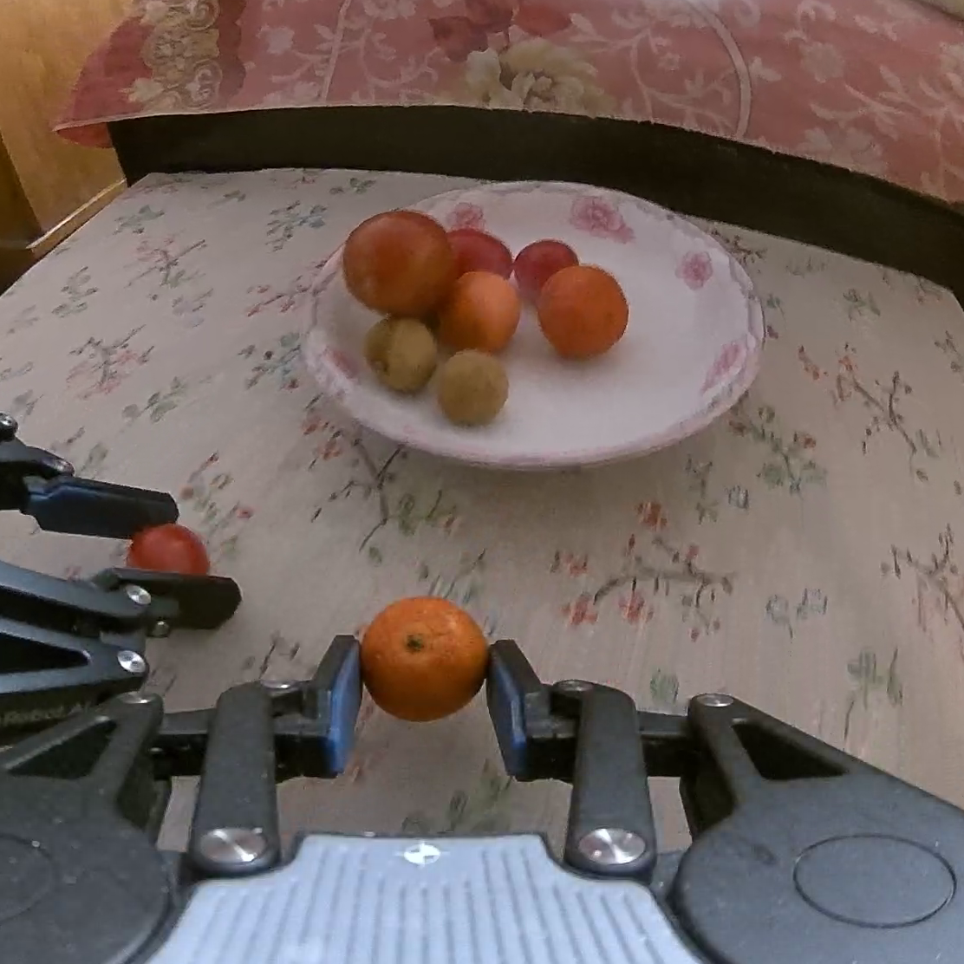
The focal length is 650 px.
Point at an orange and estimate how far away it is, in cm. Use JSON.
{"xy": [421, 651], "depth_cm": 13.5}
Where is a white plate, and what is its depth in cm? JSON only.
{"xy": [686, 357], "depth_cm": 23.8}
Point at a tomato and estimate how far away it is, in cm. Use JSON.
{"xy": [176, 550], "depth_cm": 19.4}
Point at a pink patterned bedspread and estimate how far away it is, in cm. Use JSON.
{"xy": [783, 52], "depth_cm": 22.4}
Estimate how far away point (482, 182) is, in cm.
35.4
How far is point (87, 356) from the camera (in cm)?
30.8
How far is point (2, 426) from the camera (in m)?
0.175
